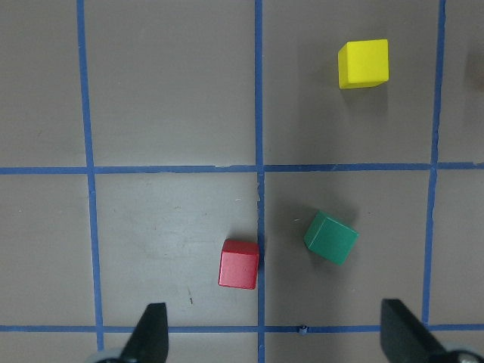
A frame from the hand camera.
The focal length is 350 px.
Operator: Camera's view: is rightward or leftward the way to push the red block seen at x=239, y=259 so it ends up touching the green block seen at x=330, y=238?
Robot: rightward
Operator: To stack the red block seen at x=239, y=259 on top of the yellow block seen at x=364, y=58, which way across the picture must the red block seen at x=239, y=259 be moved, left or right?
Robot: right
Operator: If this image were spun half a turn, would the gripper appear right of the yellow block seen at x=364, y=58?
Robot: yes
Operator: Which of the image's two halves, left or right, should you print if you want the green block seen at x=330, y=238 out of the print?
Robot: left
